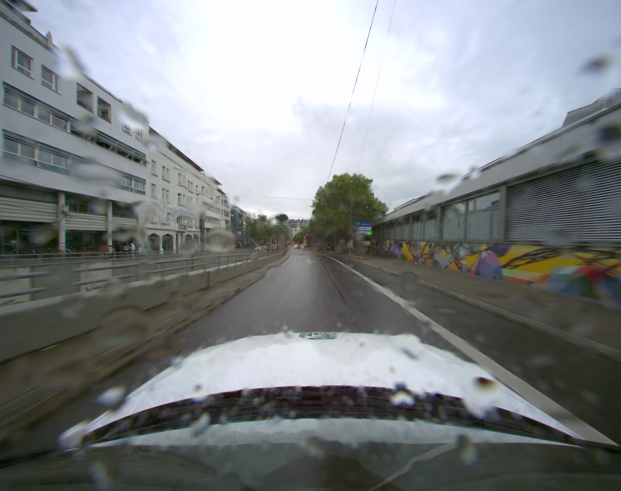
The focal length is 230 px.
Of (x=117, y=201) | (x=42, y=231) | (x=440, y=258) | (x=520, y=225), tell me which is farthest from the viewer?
(x=117, y=201)

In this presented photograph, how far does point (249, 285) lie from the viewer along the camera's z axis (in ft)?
30.1

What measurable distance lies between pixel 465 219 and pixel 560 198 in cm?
562

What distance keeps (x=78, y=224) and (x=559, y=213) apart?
35336 millimetres

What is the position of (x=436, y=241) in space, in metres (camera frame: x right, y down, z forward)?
(8.77, -0.21, 16.81)

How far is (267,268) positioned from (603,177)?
1410cm

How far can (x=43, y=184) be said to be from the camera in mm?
19149

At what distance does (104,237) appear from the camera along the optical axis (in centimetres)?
3085

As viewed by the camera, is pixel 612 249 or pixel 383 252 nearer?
pixel 612 249

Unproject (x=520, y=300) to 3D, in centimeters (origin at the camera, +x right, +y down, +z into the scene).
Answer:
(535, 144, 603)

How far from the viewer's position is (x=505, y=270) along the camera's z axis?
32.3 feet

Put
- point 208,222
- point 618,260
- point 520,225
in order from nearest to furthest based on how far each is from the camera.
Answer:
point 618,260, point 520,225, point 208,222

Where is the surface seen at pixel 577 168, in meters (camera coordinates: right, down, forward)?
(8.09, -2.28, 7.14)

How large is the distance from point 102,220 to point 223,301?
29005mm

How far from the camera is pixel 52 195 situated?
2083cm

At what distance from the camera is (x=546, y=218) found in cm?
817

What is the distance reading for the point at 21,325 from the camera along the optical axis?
2.89 meters

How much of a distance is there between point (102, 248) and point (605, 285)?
3299 centimetres

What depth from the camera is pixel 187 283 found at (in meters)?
6.54

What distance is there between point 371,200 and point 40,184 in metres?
33.7

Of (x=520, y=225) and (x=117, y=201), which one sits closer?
(x=520, y=225)

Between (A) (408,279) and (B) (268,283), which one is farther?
(A) (408,279)

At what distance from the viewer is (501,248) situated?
10057 mm
